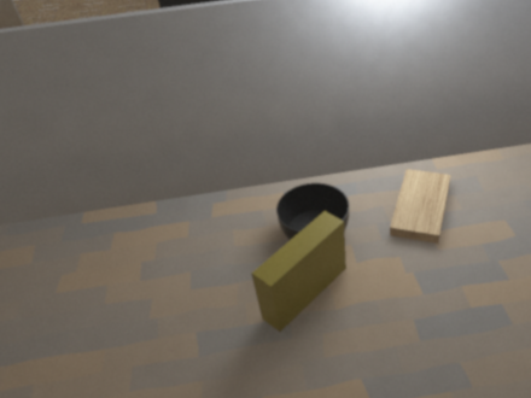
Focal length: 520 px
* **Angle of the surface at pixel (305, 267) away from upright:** 0 degrees
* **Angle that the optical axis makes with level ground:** 41 degrees
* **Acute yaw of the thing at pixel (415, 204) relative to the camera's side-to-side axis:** 69 degrees
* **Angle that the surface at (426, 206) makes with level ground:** 0 degrees
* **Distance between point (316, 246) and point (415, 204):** 0.312 metres
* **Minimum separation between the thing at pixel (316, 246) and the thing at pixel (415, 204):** 0.127 metres
